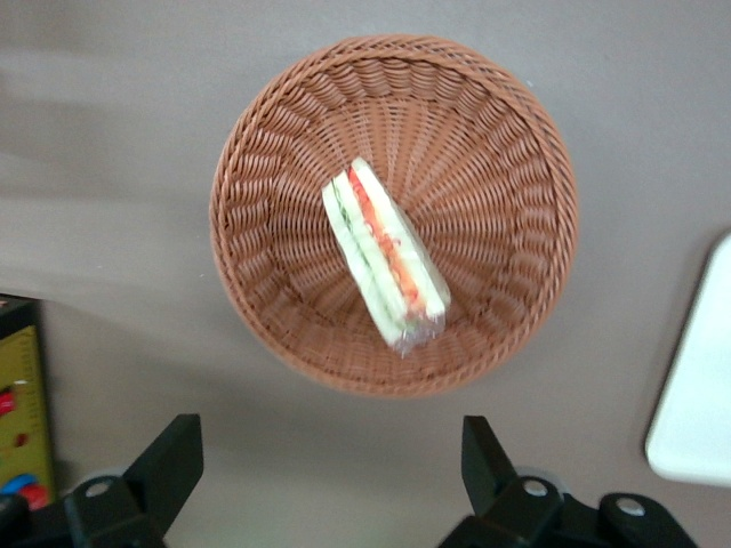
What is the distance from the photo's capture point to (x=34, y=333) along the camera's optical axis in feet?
1.48

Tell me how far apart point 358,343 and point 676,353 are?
1.011ft

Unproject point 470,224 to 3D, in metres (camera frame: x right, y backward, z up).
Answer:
(0.088, -0.385, 0.048)

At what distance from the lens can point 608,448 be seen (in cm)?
46.3

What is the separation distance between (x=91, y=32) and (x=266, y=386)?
14.12 inches

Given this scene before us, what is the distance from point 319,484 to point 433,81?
1.417 feet

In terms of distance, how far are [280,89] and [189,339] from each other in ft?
0.89

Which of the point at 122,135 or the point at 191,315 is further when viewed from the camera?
the point at 191,315

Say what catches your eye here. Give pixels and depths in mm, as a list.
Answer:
- tray (697,400): 438 mm
- basket (275,309): 404 mm

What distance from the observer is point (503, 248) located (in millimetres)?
393

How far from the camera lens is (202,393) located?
47.6 centimetres

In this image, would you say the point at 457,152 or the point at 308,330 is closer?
the point at 457,152

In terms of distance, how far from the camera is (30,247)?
0.44 m

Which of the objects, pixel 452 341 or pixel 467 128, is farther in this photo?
pixel 452 341

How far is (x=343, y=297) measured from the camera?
1.372 feet

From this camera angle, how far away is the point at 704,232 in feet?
1.28

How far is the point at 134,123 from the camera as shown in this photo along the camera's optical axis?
39.3 cm

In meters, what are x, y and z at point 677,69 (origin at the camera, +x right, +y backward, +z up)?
(0.247, -0.353, 0.169)
